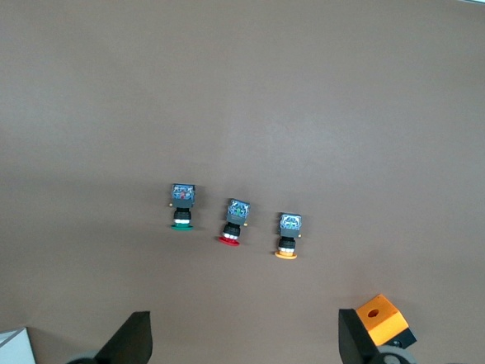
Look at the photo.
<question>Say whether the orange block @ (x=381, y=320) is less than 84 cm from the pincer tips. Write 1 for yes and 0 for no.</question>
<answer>1</answer>
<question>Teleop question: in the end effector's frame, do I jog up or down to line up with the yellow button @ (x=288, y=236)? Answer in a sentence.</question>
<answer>In the tool frame, pointing straight at the yellow button @ (x=288, y=236) requires the gripper to move down.</answer>
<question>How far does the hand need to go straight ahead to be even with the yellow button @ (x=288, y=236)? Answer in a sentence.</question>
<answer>To be level with the yellow button @ (x=288, y=236), the gripper must still advance 38.6 cm.</answer>
